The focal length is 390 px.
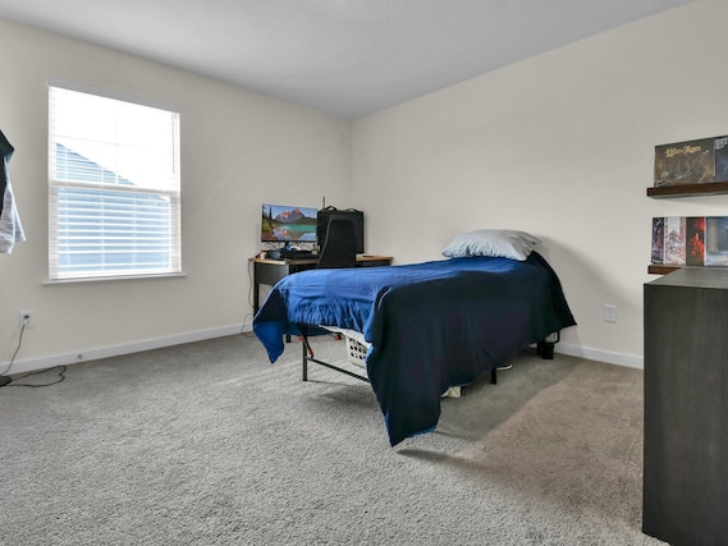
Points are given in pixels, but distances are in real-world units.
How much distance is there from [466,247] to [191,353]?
2446 mm

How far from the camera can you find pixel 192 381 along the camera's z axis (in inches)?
102

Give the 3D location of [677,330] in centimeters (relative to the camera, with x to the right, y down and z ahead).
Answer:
(91, 17, 112)

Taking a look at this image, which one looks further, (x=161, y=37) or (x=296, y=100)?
(x=296, y=100)

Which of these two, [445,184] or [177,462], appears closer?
[177,462]

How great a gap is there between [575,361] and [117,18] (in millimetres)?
4130

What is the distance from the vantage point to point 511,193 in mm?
3475

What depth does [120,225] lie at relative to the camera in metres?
3.25

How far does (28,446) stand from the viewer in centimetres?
174

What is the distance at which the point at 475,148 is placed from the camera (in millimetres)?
3718

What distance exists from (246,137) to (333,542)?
3.73m

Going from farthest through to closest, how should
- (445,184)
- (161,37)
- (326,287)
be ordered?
(445,184) → (161,37) → (326,287)

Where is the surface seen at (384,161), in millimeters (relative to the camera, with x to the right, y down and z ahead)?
(244, -1315, 4603)

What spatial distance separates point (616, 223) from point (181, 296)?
3.66 metres

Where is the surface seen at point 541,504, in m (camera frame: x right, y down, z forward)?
(0.62, 0.80, 1.34)

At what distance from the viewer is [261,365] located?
295 centimetres

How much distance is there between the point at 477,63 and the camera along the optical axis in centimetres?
339

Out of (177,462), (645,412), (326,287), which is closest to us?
(645,412)

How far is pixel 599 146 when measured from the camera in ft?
9.70

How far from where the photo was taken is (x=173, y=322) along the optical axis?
354 cm

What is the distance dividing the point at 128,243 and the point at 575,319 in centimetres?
373

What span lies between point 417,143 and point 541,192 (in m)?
1.50
